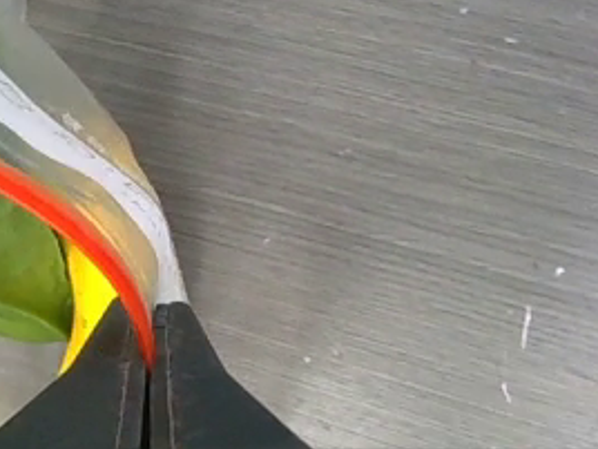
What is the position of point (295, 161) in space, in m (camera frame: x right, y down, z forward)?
(-0.002, -0.026, 0.364)

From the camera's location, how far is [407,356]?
0.360 m

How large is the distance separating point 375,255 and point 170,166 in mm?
93

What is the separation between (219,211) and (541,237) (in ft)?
0.414

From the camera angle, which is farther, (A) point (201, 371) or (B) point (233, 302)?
(B) point (233, 302)

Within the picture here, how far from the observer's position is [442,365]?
0.358 meters

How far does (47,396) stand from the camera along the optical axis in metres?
0.098

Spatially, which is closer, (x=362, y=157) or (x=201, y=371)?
(x=201, y=371)

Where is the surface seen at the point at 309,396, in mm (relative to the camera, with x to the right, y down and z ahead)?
(3, 70, 364)

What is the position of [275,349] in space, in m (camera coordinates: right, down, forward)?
(-0.010, 0.051, 0.365)

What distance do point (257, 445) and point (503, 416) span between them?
0.942 ft

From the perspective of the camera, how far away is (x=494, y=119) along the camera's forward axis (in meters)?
0.356

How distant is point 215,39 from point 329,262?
105 millimetres

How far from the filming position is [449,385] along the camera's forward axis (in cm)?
35.8

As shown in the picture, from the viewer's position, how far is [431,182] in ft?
1.177

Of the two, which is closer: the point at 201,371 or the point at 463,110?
the point at 201,371

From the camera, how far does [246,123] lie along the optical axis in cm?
36.7

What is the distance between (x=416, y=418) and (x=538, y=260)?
78 mm

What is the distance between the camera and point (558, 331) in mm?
354

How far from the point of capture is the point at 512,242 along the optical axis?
35.5cm

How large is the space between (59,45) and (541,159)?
20.5cm
